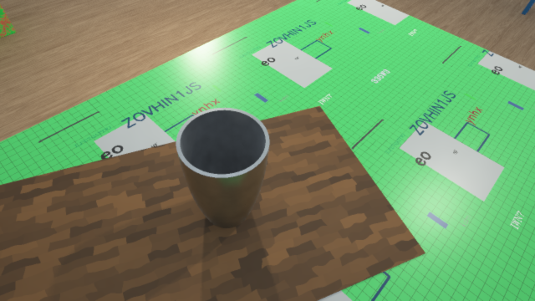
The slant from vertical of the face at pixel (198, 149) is 4 deg.
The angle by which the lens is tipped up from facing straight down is 40 deg.
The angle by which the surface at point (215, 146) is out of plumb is 5 deg.
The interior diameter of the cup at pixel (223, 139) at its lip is 8 cm.
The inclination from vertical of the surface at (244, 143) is 4 deg.
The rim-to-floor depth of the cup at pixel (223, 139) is 13 cm.
